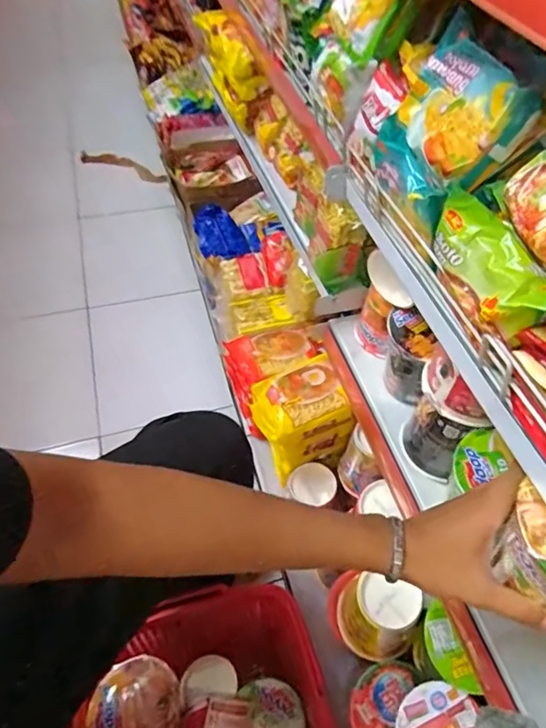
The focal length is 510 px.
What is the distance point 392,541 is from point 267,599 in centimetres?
42.1

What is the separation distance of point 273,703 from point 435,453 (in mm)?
439

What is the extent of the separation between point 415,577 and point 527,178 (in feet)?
1.05

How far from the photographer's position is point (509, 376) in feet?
1.19

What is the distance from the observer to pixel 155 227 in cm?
165.7

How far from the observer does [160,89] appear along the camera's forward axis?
1.75 meters

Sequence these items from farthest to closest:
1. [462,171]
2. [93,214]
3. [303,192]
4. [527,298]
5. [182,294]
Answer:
[93,214] > [182,294] > [303,192] > [462,171] > [527,298]

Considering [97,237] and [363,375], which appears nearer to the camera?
[363,375]

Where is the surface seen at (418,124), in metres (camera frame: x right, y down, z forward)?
(0.131, -0.213, 0.434)

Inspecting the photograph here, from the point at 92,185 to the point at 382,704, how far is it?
1.62m

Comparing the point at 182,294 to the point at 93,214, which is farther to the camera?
the point at 93,214

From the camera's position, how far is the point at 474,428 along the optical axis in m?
0.53

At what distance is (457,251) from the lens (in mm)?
384

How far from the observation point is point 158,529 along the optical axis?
0.39 meters

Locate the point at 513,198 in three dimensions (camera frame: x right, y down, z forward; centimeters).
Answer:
(18.3, -12.6, 36.5)

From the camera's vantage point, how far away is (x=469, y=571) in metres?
0.39

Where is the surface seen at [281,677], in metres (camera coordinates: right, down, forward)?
(0.018, 0.455, 0.753)

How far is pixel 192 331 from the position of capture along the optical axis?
1.53 m

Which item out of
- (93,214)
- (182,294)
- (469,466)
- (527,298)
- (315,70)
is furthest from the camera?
(93,214)

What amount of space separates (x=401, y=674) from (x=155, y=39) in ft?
6.64

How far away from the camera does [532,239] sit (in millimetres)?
347

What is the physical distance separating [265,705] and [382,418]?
441 mm

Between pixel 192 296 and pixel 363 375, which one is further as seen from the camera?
pixel 192 296
